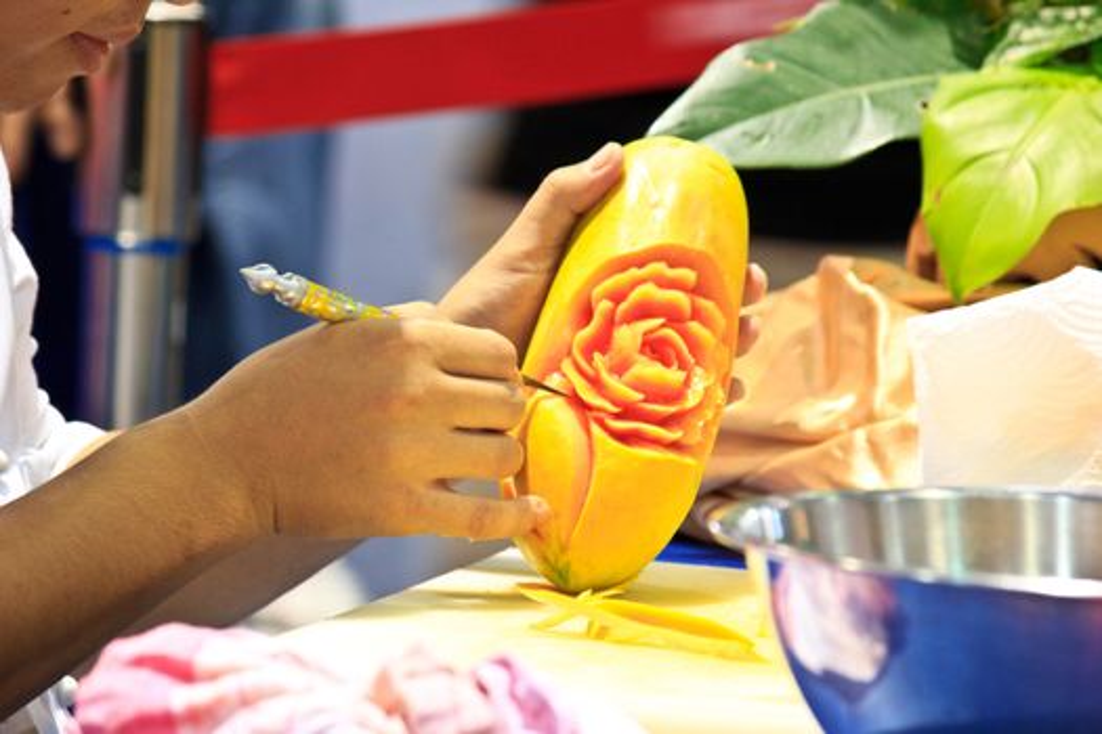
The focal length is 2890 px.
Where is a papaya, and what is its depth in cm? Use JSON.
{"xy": [632, 363], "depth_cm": 125.2}
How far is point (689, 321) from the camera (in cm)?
125.2
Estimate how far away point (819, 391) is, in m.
1.456
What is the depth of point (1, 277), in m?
1.368
